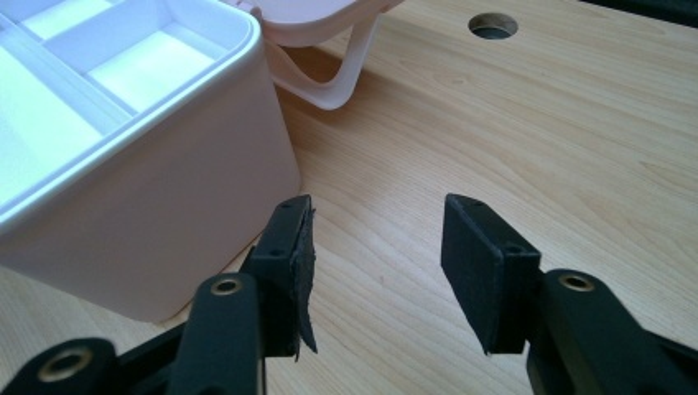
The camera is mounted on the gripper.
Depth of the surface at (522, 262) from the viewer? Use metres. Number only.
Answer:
0.070
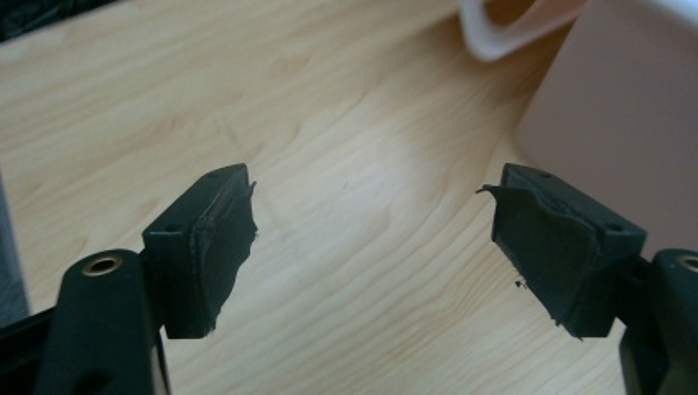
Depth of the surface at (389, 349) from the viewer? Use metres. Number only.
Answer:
0.202
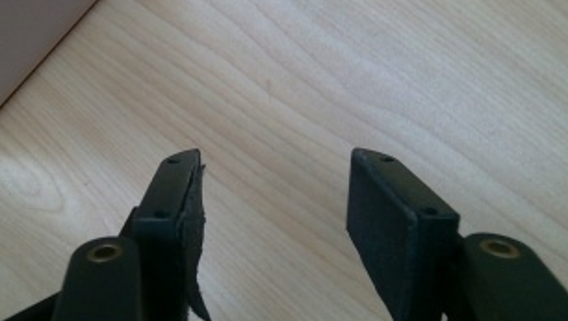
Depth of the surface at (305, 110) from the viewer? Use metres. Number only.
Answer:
0.180
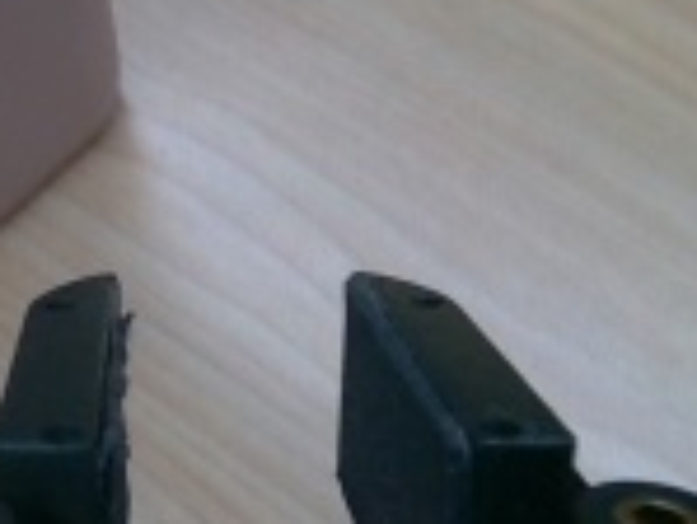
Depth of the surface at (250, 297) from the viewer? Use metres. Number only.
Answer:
0.242
